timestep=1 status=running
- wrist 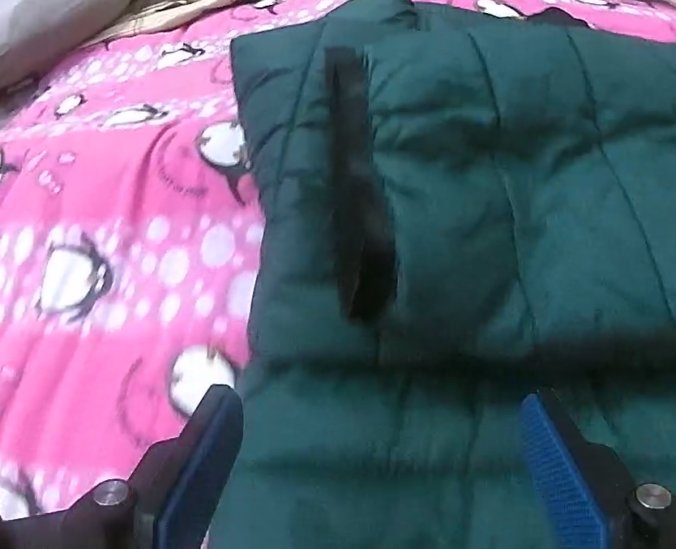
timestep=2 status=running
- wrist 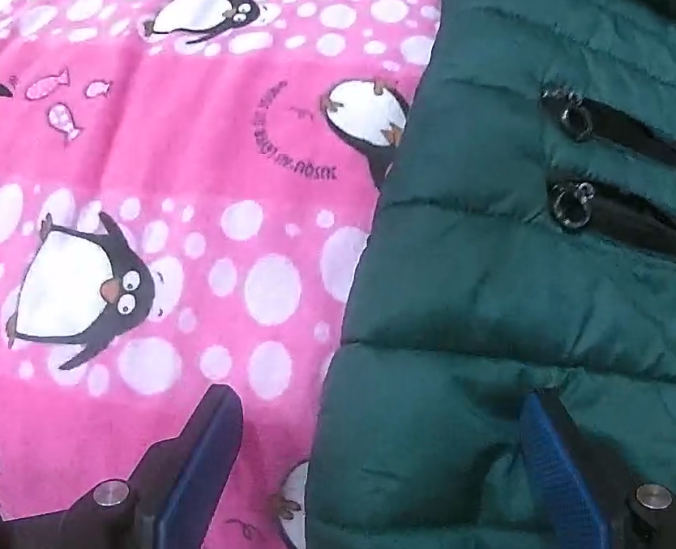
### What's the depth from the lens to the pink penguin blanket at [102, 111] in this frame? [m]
About 0.172m.

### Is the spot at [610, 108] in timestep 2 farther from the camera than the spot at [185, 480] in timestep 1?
Yes.

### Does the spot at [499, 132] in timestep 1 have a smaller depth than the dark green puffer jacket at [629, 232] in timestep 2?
No.

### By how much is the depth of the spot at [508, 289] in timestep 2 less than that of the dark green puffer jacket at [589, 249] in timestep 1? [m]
0.026m.

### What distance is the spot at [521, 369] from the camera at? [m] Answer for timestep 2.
About 0.119m.

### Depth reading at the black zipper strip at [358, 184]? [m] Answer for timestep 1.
About 0.151m.

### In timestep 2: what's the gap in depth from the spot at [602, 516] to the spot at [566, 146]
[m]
About 0.083m.

